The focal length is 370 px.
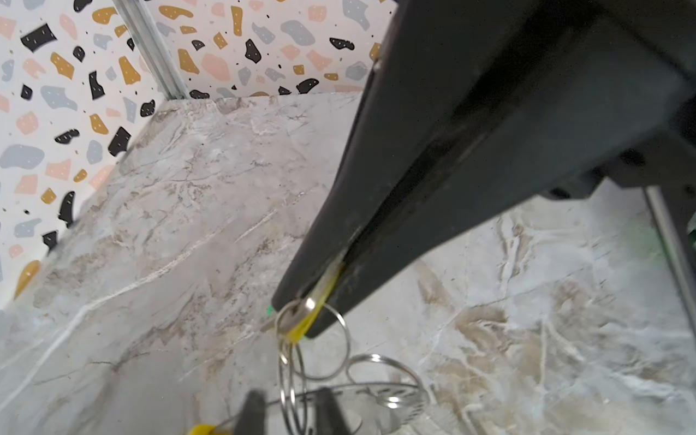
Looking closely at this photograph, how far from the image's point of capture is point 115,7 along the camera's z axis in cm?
58.1

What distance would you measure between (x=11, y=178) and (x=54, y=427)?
32.4cm

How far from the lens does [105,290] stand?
424 mm

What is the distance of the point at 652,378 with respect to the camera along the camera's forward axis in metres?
0.32

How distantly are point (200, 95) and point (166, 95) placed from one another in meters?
0.07

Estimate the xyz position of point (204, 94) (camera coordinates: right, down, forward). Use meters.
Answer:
(-0.313, -0.247, 0.740)

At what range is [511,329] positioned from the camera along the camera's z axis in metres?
0.35

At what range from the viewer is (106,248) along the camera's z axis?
46.5cm

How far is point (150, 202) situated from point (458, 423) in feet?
1.52

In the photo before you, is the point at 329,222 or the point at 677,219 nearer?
the point at 329,222

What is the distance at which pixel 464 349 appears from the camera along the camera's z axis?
34.6 centimetres

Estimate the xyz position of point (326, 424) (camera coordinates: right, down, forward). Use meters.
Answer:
(-0.005, 0.042, 0.081)

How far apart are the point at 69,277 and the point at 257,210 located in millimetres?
271

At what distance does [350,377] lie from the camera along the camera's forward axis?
0.34 m

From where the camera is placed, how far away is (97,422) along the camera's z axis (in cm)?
33.0

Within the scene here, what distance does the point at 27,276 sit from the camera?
471 mm

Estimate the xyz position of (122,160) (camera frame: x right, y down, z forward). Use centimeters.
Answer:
(-41.0, -9.5, 59.8)

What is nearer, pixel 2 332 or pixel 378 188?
pixel 378 188

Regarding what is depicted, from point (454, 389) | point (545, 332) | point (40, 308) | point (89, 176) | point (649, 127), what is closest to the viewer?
point (649, 127)

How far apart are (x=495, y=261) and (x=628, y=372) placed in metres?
0.12

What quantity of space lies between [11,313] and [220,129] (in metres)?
0.39

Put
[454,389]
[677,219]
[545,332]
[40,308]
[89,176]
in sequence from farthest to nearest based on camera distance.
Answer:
[89,176] > [40,308] > [677,219] > [545,332] > [454,389]

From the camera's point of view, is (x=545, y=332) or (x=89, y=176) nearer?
(x=545, y=332)
